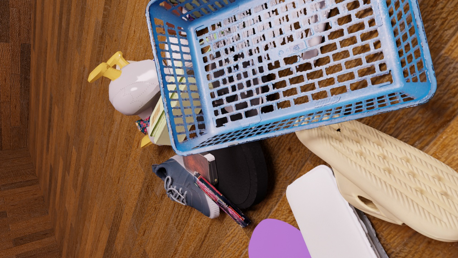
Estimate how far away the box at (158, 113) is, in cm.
72.1
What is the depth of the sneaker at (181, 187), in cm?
81.0
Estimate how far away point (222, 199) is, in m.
0.691
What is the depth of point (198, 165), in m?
0.734
